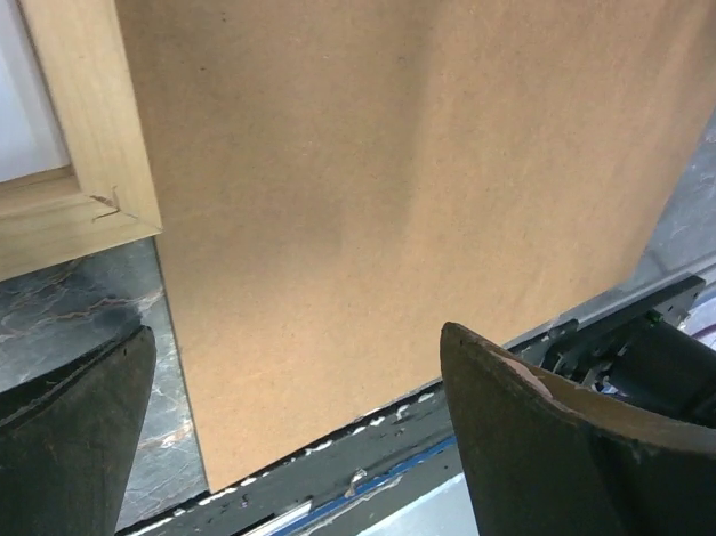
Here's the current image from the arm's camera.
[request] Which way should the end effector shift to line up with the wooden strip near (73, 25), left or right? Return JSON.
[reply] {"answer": "left"}
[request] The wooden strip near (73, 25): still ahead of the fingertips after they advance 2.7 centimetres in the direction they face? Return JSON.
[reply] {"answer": false}
